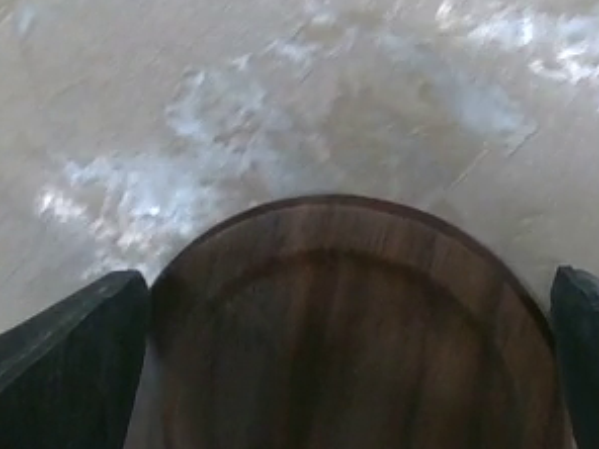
point (29, 122) observed depth (mm) = 165
point (326, 253) observed depth (mm) = 152
distance camera to point (158, 306) (mm) = 159
sensor-to-point (519, 102) distance (mm) = 146
camera-to-point (496, 5) distance (mm) = 144
point (211, 178) depth value (mm) = 159
